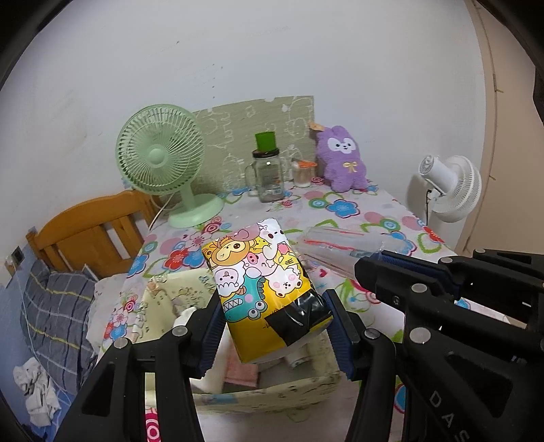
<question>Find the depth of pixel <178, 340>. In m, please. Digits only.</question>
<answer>0.068</answer>
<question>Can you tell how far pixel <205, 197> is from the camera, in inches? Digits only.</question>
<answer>24.2</answer>
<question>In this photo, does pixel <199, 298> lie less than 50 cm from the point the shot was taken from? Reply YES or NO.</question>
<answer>YES</answer>
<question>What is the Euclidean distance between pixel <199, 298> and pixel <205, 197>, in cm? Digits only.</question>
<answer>42.9</answer>
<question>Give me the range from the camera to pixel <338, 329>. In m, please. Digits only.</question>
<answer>0.086</answer>
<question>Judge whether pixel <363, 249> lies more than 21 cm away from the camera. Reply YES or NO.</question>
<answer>NO</answer>
